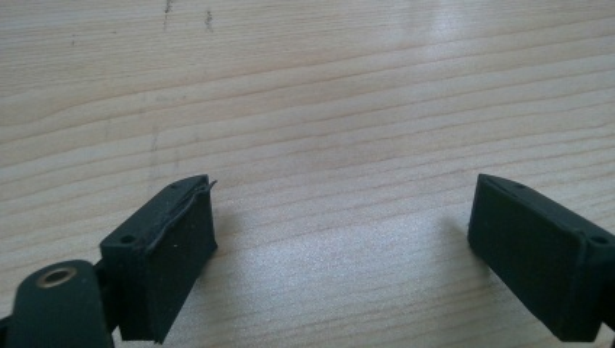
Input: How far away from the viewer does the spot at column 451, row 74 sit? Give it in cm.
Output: 14.0 cm
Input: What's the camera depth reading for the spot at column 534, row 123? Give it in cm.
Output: 12.8 cm
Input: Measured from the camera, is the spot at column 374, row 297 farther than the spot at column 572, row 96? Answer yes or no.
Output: No
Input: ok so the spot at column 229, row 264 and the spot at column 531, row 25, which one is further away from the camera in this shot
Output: The spot at column 531, row 25
